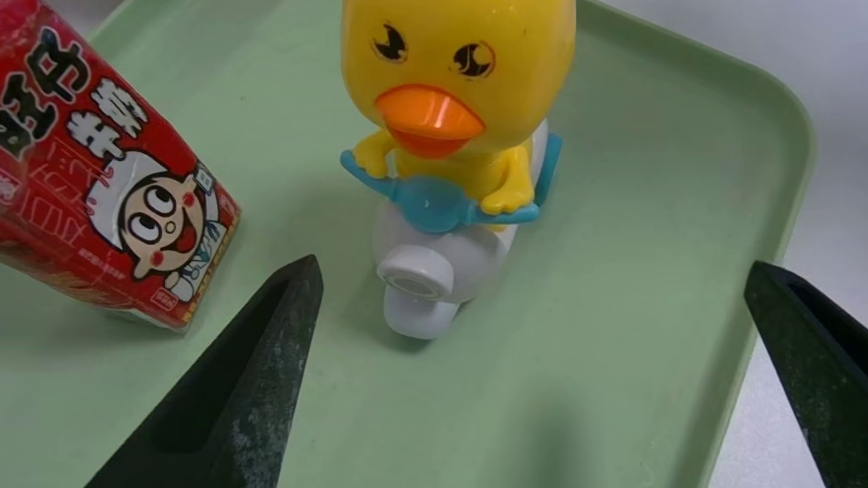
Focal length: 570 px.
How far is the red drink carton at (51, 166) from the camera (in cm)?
13.5
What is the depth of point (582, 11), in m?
0.243
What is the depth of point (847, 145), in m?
0.234
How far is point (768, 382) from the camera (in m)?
0.194
